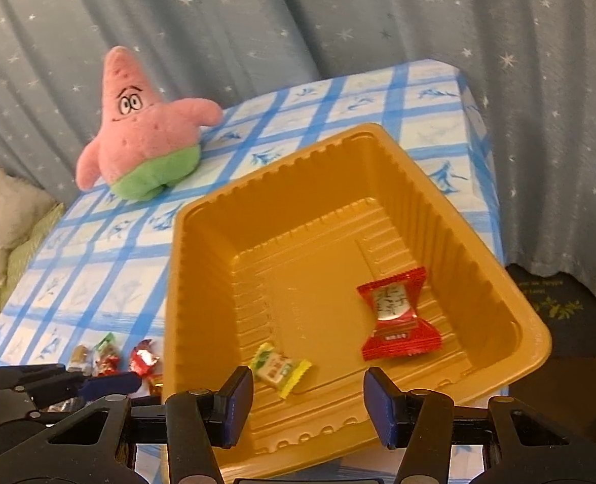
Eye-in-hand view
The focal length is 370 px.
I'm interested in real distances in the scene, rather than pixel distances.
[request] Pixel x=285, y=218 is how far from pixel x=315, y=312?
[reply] 4.5 inches
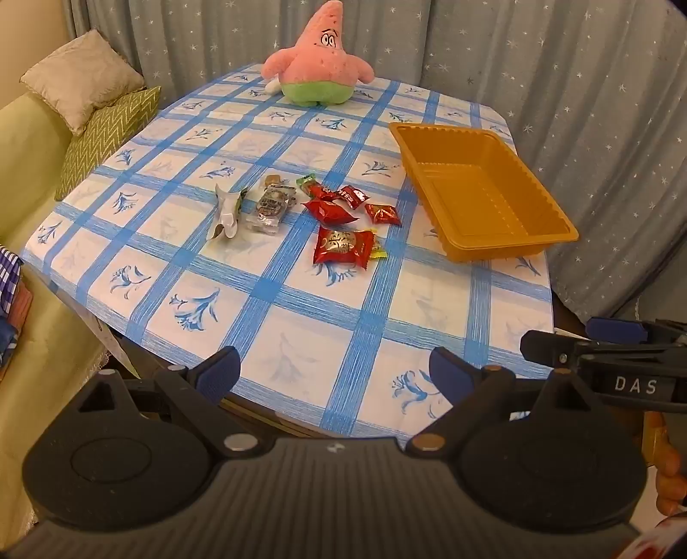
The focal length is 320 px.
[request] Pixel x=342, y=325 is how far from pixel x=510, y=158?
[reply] 15.7 inches
